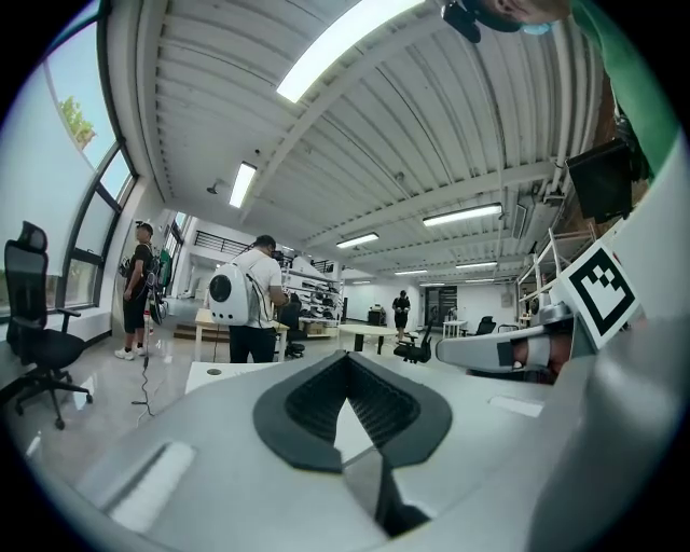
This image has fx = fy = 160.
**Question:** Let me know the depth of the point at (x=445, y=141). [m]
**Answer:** About 1.28 m from the camera.

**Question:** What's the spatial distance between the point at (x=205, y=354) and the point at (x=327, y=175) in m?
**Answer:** Looks like 3.24 m.

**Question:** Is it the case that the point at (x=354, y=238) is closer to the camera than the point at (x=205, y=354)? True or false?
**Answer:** false

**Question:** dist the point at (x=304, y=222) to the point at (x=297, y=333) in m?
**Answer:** Roughly 2.37 m.

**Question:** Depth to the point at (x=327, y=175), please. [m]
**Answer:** Around 2.07 m.

